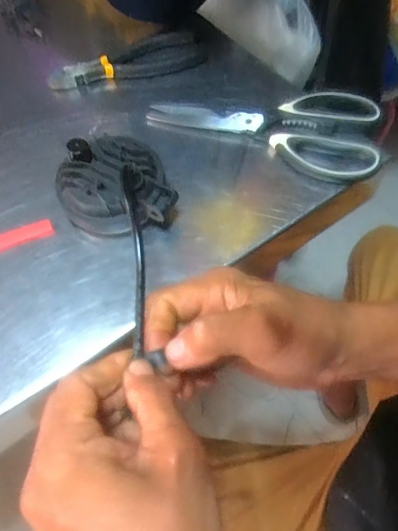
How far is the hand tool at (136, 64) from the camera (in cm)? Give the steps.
Edges: (48, 83), (202, 44)
Real size across the line of sight ≈ 15.7 cm
Size in pixels = √((202 − 48)² + (83 − 44)²) = 159 px
Focal length ≈ 420 px
Distance = focal length × real size ÷ size in pixels = 420 × 15.7 ÷ 159 = 41.5 cm
